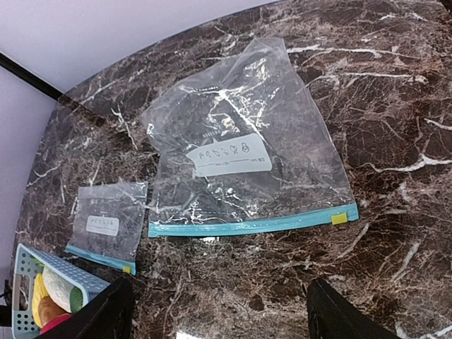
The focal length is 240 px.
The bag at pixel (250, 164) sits 13 cm from the gripper's fingertips.
